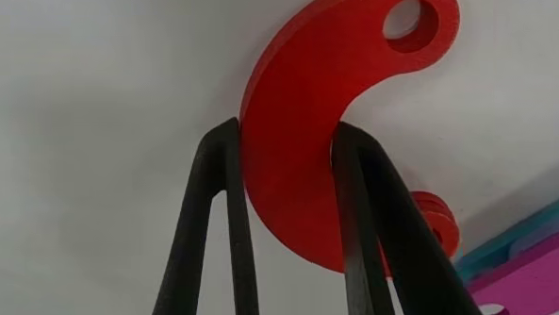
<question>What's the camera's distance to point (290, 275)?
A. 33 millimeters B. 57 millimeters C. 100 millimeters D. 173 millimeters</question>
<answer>D</answer>
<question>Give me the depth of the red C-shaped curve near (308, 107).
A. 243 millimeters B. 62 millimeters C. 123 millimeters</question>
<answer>C</answer>
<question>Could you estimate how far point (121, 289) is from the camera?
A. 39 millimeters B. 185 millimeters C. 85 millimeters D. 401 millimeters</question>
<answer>B</answer>
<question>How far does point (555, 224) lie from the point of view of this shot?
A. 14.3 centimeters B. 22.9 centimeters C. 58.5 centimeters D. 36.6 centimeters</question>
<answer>A</answer>
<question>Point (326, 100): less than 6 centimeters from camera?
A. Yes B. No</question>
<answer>B</answer>
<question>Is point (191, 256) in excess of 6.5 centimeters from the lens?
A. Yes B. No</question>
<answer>A</answer>
